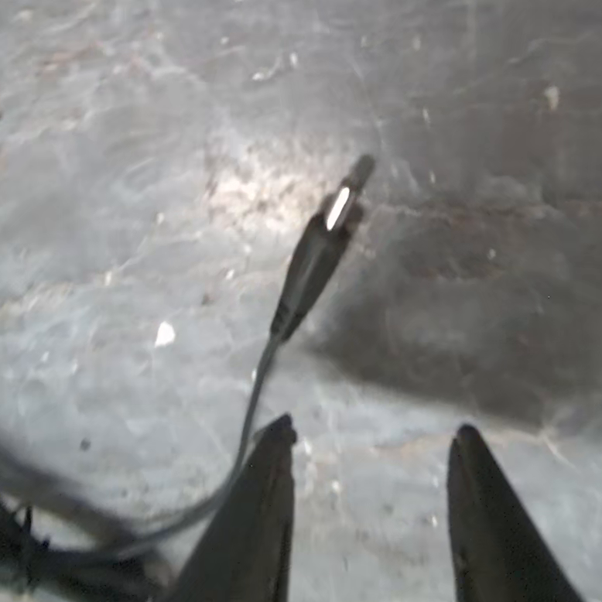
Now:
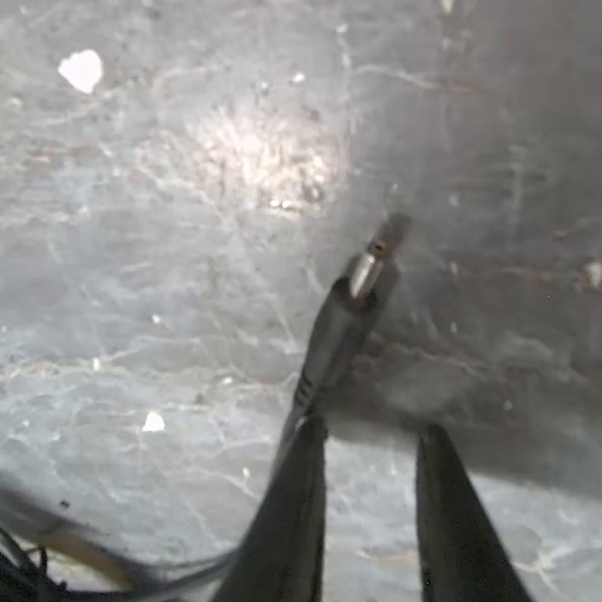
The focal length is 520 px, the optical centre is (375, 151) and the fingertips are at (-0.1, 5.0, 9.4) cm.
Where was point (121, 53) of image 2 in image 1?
out of view
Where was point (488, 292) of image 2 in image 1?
[459, 133]
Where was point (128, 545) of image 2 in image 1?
[148, 482]
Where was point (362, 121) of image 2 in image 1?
out of view
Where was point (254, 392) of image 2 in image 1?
[256, 283]
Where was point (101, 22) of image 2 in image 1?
out of view
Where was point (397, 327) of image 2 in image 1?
[380, 187]
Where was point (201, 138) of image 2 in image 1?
[189, 20]
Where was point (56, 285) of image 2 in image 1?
[68, 197]
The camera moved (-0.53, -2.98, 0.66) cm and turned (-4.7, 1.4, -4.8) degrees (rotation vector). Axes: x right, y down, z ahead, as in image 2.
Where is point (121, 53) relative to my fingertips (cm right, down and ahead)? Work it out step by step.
Match in image 1: out of view, so can't triangulate
Depth: about 7.9 cm
Right of the camera = (x - centre x) * depth / focal length = (121 - 375) * 7.9 / 520 = -3.9 cm
Down from the camera = (y - centre y) * depth / focal length = (53 - 151) * 7.9 / 520 = -1.5 cm
Offset = (right, down, depth) - fingertips = (-3.9, -1.5, 7.9) - (-0.1, 5.0, 9.4) = (-3.8, -6.5, -1.5) cm
Would the fingertips close on that exact spot? no
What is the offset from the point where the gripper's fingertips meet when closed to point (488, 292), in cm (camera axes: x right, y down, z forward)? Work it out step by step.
Match in image 1: (459, 133)
Lens distortion: small
Without the rotation = (459, 133) rotated by (4.7, -1.4, 4.8) degrees = (449, 97)
Shift in y = 97 - 292 = -195 px
Pixels from centre = 97 - 151 = -54 px
Depth = (focal length * move down - pixels from centre * move ahead) / shift = (520 * (-2.98) - (-54) * 0.66) / (-195) = (-1549.6 - (-35.64)) / (-195) = -1513.96 / (-195) = 7.8 cm
Right of the camera = (x - centre x) * depth / focal length = (488 - 375) * 7.8 / 520 = 1.7 cm
Down from the camera = (y - centre y) * depth / focal length = (292 - 151) * 7.8 / 520 = 2.1 cm
Offset = (right, down, depth) - fingertips = (1.7, 2.1, 7.8) - (-0.1, 5.0, 9.4) = (1.8, -2.9, -1.6) cm
Would the fingertips close on that exact spot? no
